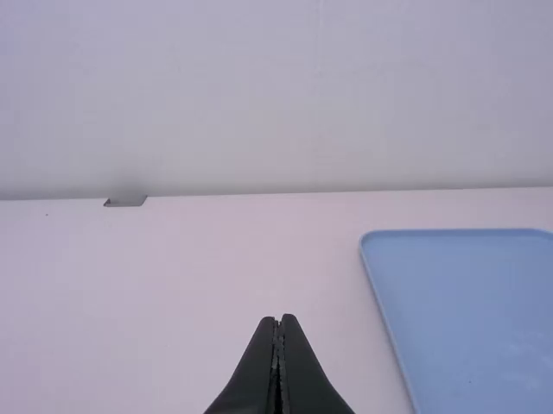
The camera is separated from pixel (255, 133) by 55 centimeters.
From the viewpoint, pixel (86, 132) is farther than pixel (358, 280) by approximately 15 centimeters.
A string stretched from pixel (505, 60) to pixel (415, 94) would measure 13 centimeters.
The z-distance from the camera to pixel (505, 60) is 50 centimeters.
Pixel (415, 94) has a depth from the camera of 52 centimeters.
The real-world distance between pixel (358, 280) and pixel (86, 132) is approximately 48 centimeters.
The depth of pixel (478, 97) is 53 centimeters.
